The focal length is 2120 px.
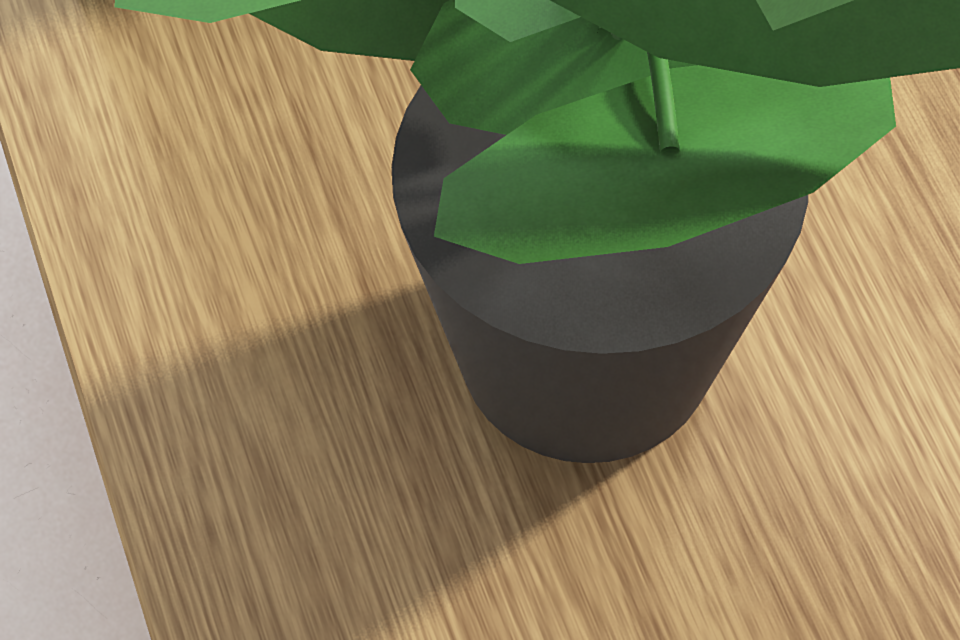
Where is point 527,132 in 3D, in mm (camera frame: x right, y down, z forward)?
(10, -38, 427)

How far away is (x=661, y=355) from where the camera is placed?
58.5cm

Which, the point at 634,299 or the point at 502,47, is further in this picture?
the point at 634,299

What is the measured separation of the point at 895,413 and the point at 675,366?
11.8cm

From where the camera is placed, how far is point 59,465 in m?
1.350

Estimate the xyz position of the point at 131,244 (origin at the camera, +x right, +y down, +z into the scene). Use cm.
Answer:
(-11.8, -2.6, 71.9)

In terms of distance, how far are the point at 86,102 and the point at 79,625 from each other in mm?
618

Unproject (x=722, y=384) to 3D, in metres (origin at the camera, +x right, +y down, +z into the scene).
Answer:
(0.079, 0.021, 0.692)

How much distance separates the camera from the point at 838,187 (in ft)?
2.389

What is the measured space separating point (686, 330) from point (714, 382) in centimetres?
11.6

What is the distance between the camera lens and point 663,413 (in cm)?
64.4

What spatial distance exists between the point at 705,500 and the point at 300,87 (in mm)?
209

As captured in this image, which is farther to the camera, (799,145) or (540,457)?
(540,457)

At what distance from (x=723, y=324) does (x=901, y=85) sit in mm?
202

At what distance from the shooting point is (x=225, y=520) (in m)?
0.669

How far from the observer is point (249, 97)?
748 millimetres

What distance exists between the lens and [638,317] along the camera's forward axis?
581 mm

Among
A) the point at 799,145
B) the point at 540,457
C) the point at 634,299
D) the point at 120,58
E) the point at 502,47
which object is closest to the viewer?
the point at 799,145

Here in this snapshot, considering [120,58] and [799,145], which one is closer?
[799,145]

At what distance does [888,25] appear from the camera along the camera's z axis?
0.397 meters

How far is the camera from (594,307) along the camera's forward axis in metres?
0.583

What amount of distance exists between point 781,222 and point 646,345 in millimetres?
55

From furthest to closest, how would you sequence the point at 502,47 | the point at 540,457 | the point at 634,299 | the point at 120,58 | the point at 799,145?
the point at 120,58
the point at 540,457
the point at 634,299
the point at 502,47
the point at 799,145
